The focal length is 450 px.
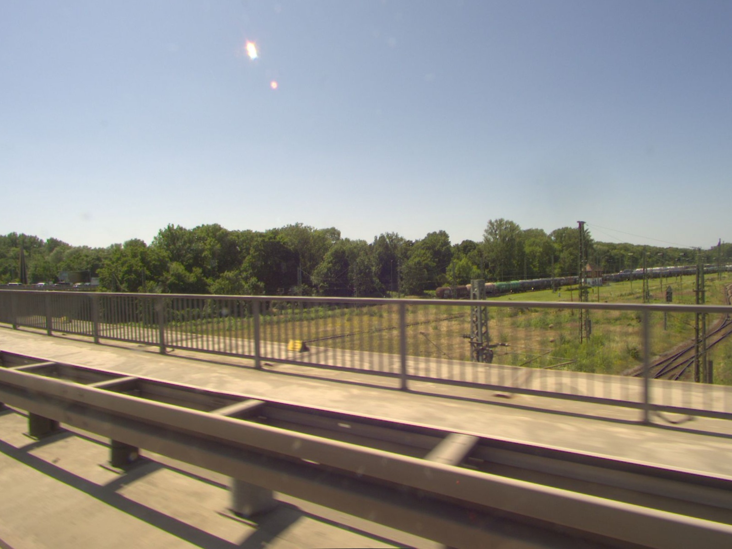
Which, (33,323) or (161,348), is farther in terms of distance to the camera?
(33,323)

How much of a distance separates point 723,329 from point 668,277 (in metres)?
27.7

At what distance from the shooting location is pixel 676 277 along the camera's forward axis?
4569cm

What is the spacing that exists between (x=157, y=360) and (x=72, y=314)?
3.99 m

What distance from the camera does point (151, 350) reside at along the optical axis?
7.85m

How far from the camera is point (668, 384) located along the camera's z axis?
1416 inches

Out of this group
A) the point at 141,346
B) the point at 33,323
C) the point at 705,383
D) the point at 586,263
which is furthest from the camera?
the point at 586,263

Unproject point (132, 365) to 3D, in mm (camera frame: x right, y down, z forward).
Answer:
(-3507, 1320, 6694)

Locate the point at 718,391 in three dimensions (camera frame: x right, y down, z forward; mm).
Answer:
(24761, 7919, 31560)

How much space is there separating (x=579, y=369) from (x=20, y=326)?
39.6m

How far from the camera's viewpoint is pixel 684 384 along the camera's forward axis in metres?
35.9

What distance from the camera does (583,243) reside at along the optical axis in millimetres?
51906

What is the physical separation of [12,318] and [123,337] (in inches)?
242

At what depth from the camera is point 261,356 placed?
20.8 feet

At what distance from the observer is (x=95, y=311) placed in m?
8.98

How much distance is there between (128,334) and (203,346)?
2.99 m

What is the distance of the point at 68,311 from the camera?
31.7 ft

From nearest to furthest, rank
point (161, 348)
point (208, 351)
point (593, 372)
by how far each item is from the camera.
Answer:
point (208, 351), point (161, 348), point (593, 372)

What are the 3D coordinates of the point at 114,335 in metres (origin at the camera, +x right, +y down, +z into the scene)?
(-5.63, 1.30, 9.99)

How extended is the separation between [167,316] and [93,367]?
1331mm

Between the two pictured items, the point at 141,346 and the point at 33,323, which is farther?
the point at 33,323

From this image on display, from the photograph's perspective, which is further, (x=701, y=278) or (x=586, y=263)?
(x=586, y=263)

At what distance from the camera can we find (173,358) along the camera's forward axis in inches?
283
